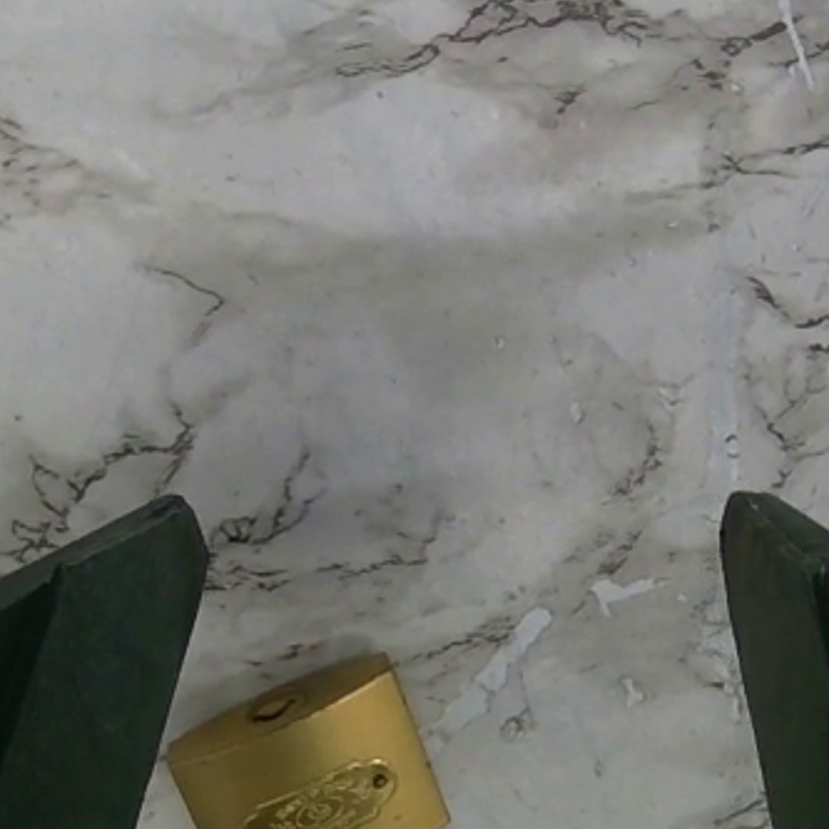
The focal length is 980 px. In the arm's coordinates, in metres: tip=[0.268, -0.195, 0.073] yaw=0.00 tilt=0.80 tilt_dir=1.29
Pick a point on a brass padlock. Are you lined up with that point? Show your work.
Brass padlock: at (307, 785)
Where the gripper would land if it went straight down: (392, 450)
Offset right in the picture ≈ -0.021 m
Offset up in the picture ≈ -0.065 m
Picture right, in the arm's axes = (cos(yaw), sin(yaw)) = (cos(0.00), sin(0.00)) = (1.000, 0.000)
Picture up, in the arm's axes = (-sin(yaw), cos(yaw)) = (0.000, 1.000)
Move = offset right · picture right + offset up · picture up = -0.021 · (1.000, 0.000) + (-0.065) · (0.000, 1.000) = (-0.021, -0.065) m
Target = tip + move = (0.268, -0.195) + (-0.021, -0.065) = (0.247, -0.260) m
Distance to move = √((-0.021)² + (-0.065)²) = 0.068 m
Lined up (within 0.02 m)? 0.068 ≥ 0.02, so no
